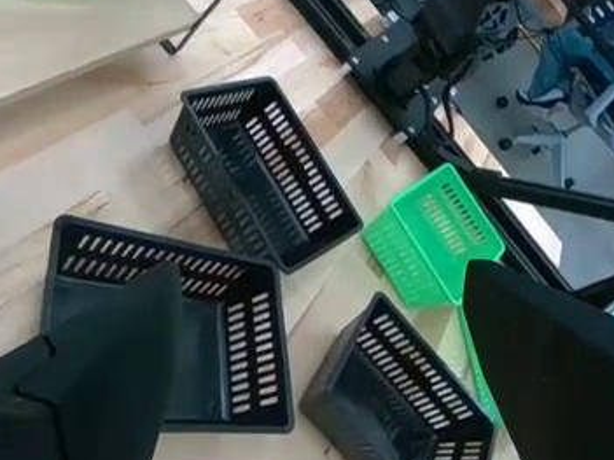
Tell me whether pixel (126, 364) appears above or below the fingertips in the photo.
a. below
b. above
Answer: a
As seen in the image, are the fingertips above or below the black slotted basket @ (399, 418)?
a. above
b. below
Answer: a
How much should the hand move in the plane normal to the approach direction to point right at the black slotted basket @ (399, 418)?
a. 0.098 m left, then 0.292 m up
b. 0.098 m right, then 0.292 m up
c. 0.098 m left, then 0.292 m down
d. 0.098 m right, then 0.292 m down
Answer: d
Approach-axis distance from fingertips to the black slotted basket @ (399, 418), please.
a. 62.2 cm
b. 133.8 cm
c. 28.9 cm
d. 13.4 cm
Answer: c
